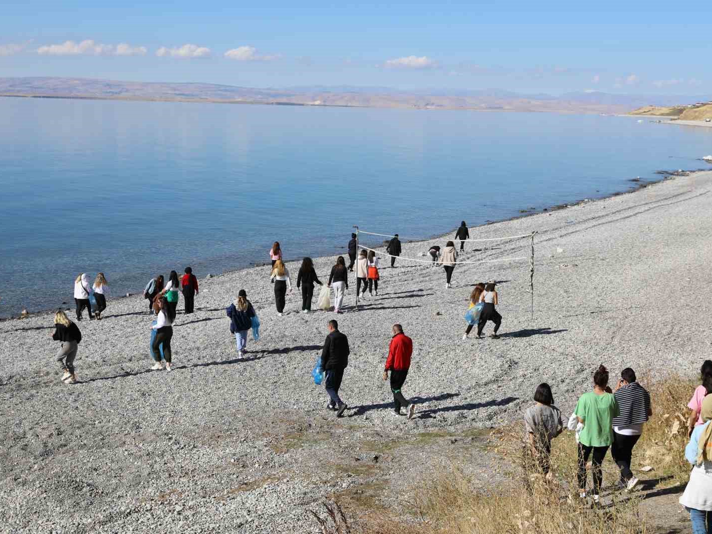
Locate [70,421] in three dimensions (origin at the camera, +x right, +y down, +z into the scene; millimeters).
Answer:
(-4868, 2640, 12589)

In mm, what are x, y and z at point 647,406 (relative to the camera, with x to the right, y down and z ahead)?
(3215, 1539, 8105)

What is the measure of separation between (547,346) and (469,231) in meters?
26.7

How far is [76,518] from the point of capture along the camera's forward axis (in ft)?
30.3

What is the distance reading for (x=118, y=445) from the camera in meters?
11.5

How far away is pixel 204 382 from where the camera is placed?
47.9 feet

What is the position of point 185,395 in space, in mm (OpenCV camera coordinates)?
(-3207, 2413, 13832)

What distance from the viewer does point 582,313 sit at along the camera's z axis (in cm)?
1895

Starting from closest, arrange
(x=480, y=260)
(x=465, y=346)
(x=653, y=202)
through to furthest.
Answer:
(x=465, y=346) → (x=480, y=260) → (x=653, y=202)

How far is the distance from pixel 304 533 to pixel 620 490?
3.55m

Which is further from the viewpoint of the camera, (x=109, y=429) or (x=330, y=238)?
(x=330, y=238)

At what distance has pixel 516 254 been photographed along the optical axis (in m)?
30.9

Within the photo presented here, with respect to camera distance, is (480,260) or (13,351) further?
(480,260)

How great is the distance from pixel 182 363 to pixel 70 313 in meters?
9.45

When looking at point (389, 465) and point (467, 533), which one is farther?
point (389, 465)

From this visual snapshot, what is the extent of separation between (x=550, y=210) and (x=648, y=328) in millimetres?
36223

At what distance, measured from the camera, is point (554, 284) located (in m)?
22.8

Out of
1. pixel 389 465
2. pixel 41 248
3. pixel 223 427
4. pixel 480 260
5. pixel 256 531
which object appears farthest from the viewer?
pixel 41 248

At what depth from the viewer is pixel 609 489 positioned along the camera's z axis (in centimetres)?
834

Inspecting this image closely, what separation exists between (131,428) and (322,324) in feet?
24.0

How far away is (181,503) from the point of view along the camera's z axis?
30.8 ft

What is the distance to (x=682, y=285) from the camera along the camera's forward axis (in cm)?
2132

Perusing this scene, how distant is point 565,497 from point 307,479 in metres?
3.72
